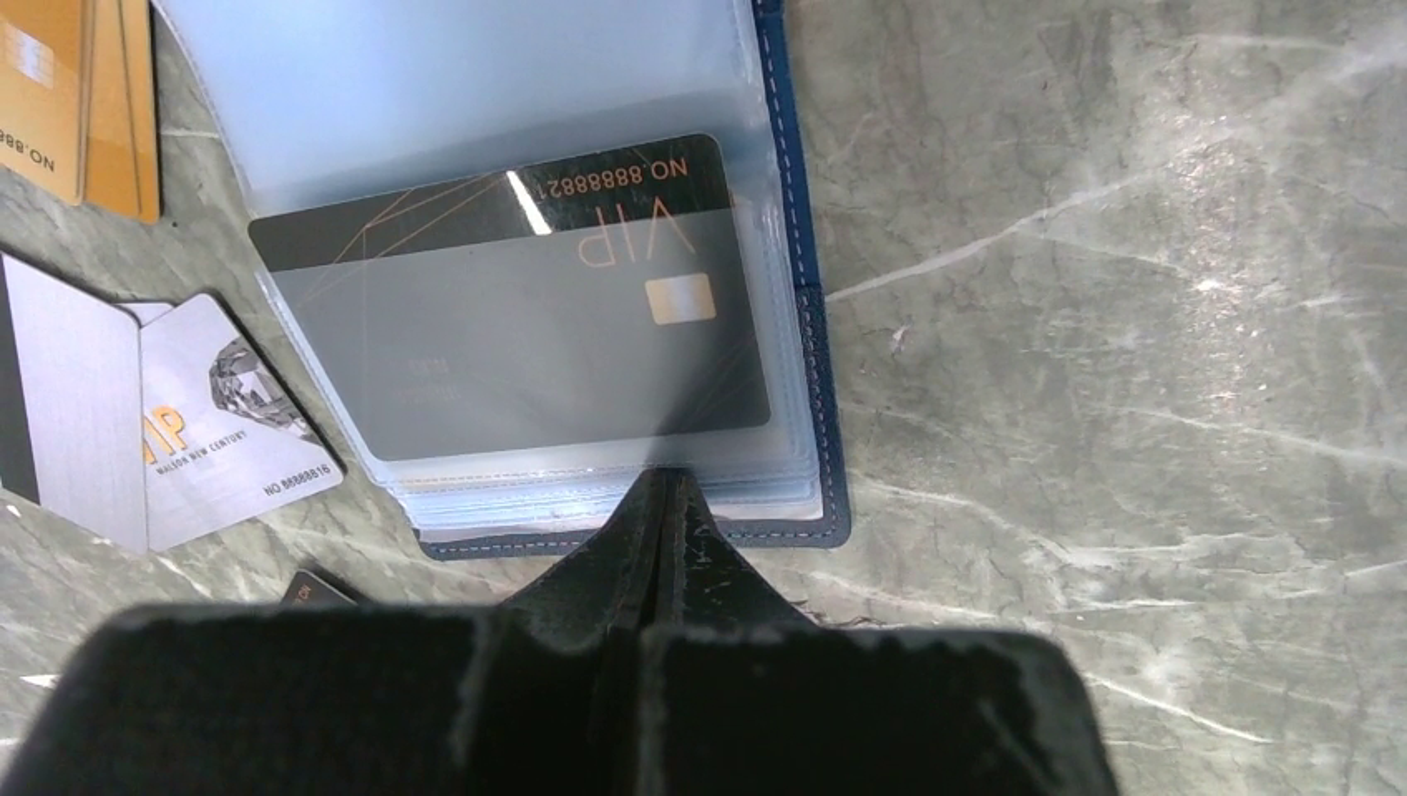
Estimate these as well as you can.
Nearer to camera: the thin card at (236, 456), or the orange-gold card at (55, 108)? orange-gold card
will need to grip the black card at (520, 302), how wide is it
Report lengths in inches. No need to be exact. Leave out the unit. 2
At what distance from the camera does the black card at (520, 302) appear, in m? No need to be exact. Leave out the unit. 0.13
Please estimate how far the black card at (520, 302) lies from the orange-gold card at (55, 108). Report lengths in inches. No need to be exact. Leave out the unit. 4
